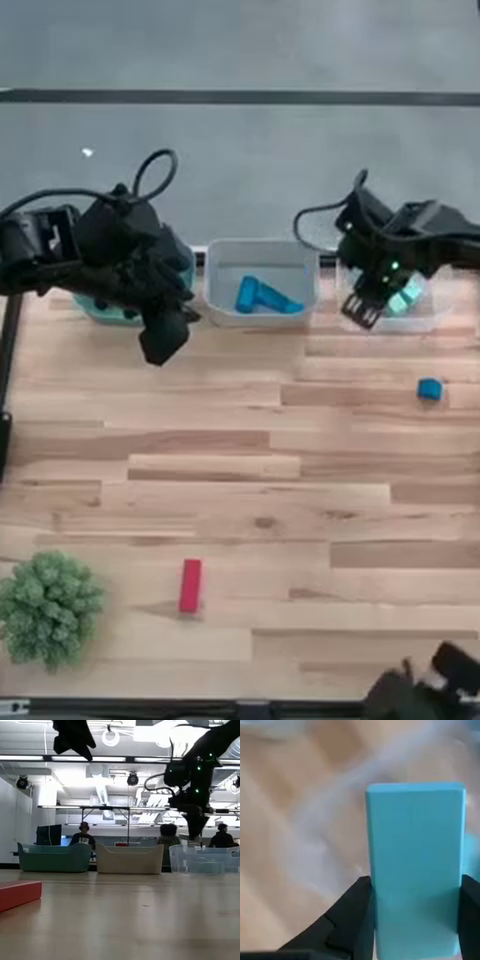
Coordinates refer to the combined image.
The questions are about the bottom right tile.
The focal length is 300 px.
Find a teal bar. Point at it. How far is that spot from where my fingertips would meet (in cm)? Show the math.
Where the fingertips would meet: at (412, 889), depth ≈ 10.9 cm
Teal bar: at (415, 871), depth ≈ 9.1 cm
Forward = object depth − fingertip depth = 9.1 − 10.9 = -1.8 cm
Right of the fingertips ≈ -0.1 cm
Down from the fingertips ≈ -0.9 cm
Distance = √(forward² + right² + down²) = √((-1.8)² + (-0.1)² + (-0.9)²) = 2.0 cm
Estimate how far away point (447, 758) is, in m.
0.210
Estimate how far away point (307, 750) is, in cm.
19.7
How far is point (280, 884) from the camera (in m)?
0.203
